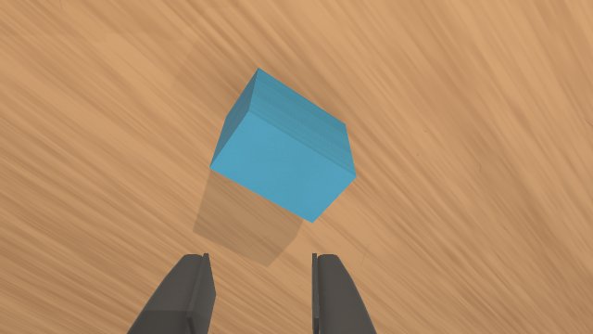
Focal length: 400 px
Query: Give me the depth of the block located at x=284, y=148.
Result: Looks like 14.3 centimetres.
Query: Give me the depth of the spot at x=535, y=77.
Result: Looks like 17.3 centimetres.
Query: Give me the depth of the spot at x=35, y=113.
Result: Looks like 18.2 centimetres.
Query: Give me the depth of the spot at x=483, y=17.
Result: Looks like 15.9 centimetres.
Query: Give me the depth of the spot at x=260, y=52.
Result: Looks like 16.7 centimetres.
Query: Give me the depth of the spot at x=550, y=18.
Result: Looks like 15.9 centimetres.
